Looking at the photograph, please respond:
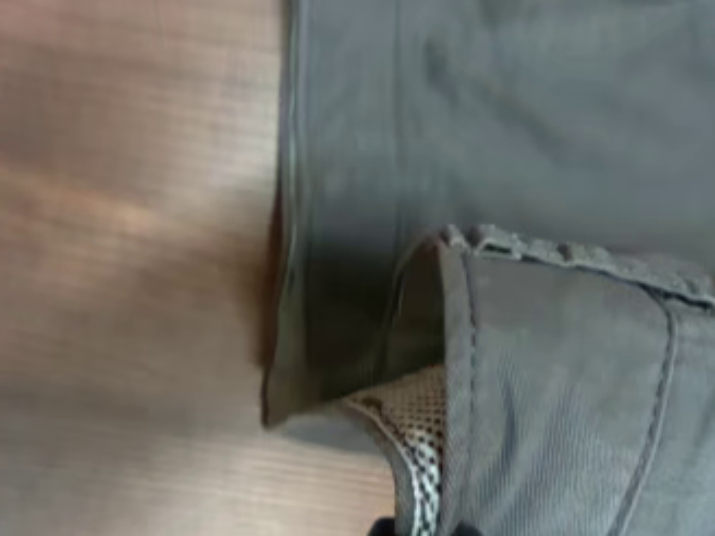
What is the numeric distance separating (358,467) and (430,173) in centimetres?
11.8

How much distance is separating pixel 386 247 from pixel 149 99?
0.096 metres

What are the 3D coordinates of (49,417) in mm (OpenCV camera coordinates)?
(-105, 52, 252)

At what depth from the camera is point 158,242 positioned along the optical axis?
0.830 ft

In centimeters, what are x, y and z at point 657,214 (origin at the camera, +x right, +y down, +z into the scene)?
(12.7, -2.3, 29.0)

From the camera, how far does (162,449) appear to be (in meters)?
0.261

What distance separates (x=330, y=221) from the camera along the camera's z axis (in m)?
0.264

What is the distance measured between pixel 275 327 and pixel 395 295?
4.6 centimetres

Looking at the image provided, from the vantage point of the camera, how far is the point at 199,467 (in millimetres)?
265

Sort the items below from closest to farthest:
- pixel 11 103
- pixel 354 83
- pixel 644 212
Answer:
1. pixel 11 103
2. pixel 354 83
3. pixel 644 212

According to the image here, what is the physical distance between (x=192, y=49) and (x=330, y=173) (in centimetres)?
6.1

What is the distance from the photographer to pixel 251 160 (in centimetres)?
25.6

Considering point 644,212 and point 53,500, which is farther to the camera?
point 644,212

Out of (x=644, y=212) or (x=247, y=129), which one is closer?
(x=247, y=129)

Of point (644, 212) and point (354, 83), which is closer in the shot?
point (354, 83)

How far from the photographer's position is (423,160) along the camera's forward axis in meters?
0.266

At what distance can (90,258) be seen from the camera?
249mm

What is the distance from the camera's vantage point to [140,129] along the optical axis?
24.8 centimetres

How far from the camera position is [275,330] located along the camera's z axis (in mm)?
264

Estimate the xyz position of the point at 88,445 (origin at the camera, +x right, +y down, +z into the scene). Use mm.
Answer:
(-94, 63, 256)

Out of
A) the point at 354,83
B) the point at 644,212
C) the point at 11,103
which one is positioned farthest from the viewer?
the point at 644,212

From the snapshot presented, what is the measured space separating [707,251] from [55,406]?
265 millimetres

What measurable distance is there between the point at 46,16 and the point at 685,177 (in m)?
0.247
